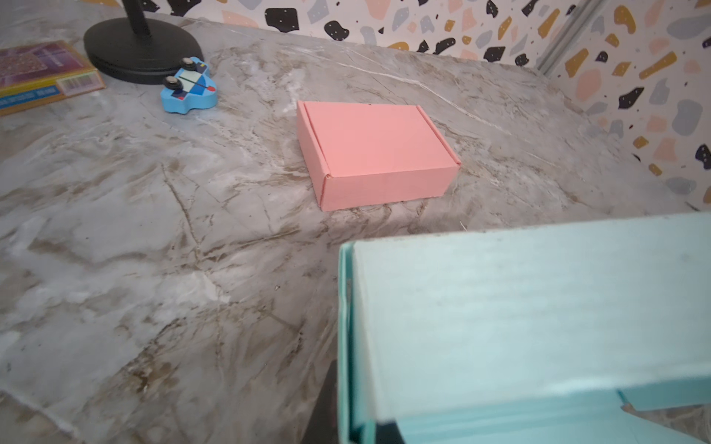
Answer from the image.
- Say the depth of the surface at <561, 217>.
- Roughly 329 mm.
- Can you tell how far the surface at <616, 180> is from the camera?
- Roughly 418 mm.
- In this picture, how far from the camera is the surface at <313, 250>?
- Roughly 219 mm.
